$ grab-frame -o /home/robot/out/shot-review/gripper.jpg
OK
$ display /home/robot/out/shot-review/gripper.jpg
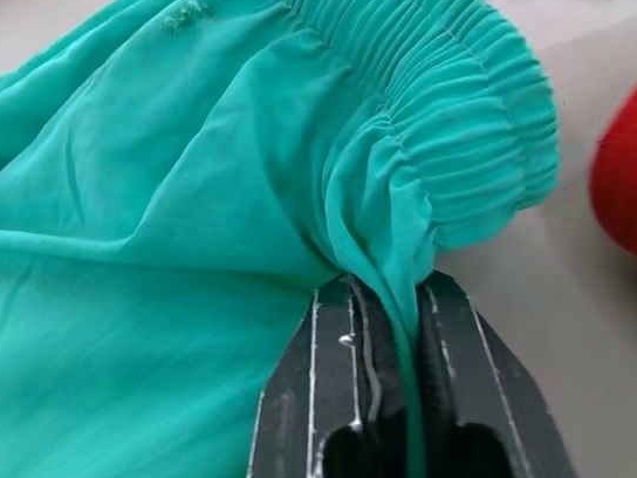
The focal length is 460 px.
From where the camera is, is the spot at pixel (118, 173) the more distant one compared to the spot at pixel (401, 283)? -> yes
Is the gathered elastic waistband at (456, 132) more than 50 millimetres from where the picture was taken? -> yes
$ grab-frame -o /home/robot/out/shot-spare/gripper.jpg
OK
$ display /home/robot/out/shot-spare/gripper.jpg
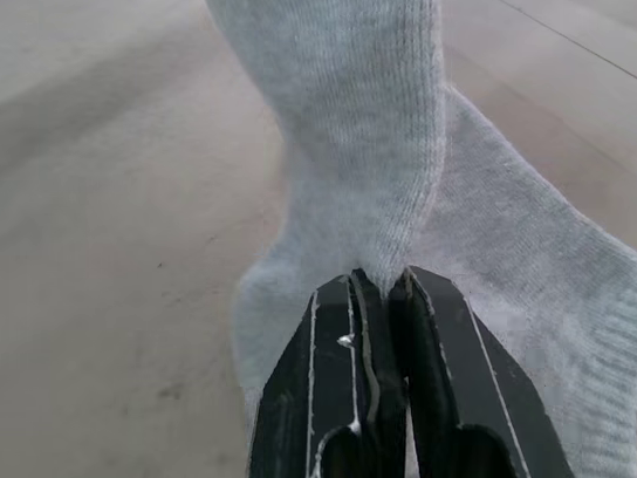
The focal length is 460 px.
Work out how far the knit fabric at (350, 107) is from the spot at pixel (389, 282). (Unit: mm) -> Straight line: 36 millimetres.
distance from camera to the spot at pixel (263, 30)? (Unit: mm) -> That's 103 millimetres.
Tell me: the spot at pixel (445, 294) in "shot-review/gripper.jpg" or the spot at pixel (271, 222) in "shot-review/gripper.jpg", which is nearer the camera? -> Closer: the spot at pixel (445, 294) in "shot-review/gripper.jpg"
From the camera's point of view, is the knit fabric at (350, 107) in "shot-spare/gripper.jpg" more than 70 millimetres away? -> yes
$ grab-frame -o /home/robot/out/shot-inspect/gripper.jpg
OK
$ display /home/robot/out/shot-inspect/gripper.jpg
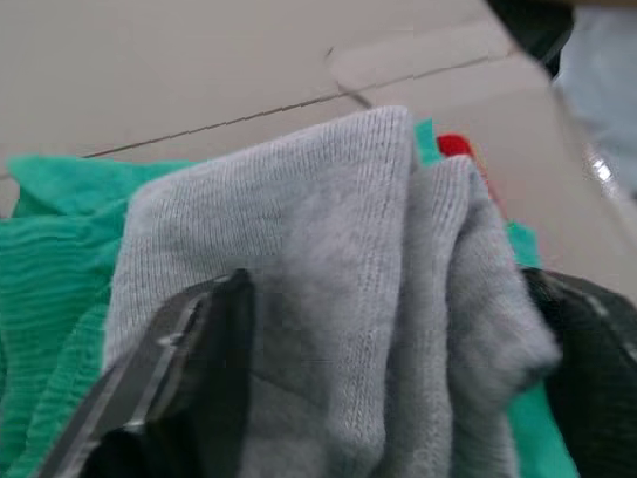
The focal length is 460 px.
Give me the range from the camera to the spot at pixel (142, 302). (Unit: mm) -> Roughly 103 millimetres from the viewpoint.
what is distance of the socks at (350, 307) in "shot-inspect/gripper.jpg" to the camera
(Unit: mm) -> Its depth is about 82 millimetres.
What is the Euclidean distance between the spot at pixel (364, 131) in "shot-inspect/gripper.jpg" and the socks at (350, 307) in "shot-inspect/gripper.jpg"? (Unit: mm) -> They're about 41 millimetres apart.
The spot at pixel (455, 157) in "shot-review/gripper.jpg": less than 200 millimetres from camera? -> yes
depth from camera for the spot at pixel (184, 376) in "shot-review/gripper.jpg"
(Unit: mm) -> Roughly 95 millimetres.
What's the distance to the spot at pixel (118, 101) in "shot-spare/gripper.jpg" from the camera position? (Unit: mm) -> Its depth is about 255 millimetres.
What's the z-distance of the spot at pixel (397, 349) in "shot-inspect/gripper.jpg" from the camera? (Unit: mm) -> The depth is 82 millimetres.
